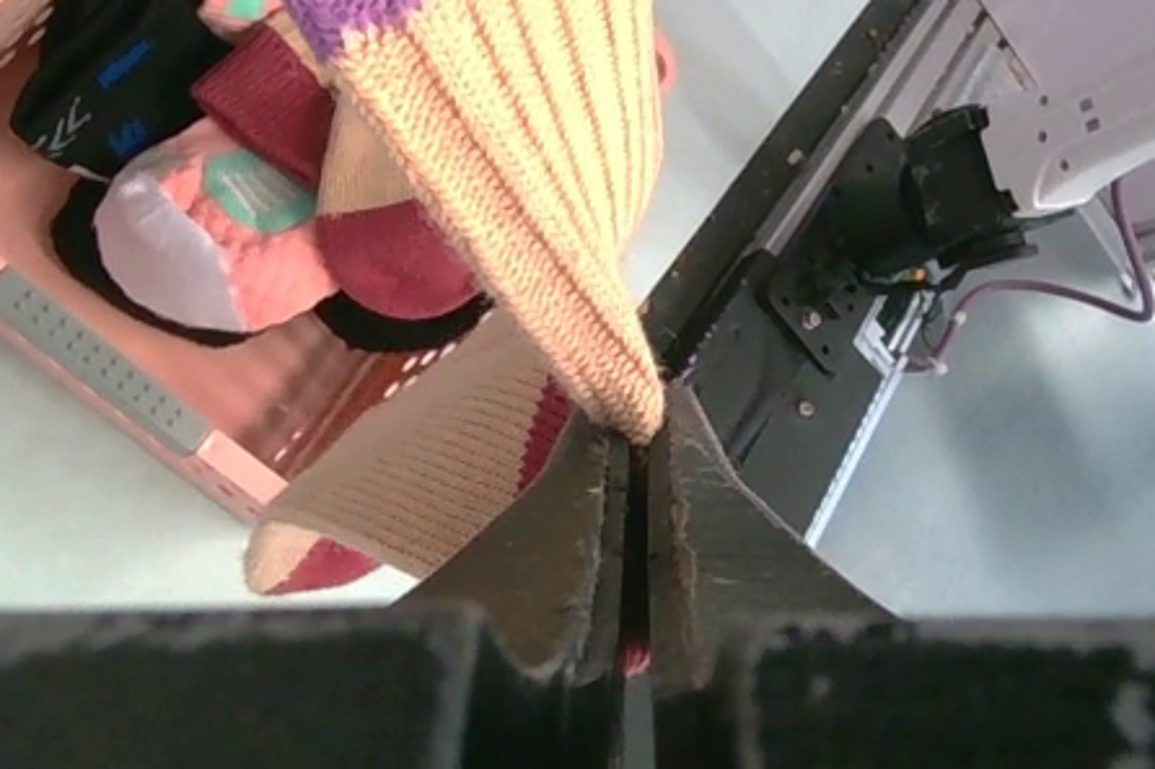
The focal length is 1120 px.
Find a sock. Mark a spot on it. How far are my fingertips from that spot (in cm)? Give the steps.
Where the fingertips would meet: pixel (641, 409), depth ≈ 14.9 cm
Sock: pixel (208, 252), depth ≈ 39.7 cm
Forward = object depth − fingertip depth = 39.7 − 14.9 = 24.8 cm
Right of the fingertips ≈ -15.8 cm
Down from the fingertips ≈ -2.6 cm
Distance = √(forward² + right² + down²) = √(24.8² + (-15.8)² + (-2.6)²) = 29.5 cm
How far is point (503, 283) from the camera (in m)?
0.11
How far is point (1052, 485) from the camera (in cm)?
79.7
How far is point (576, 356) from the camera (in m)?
0.12
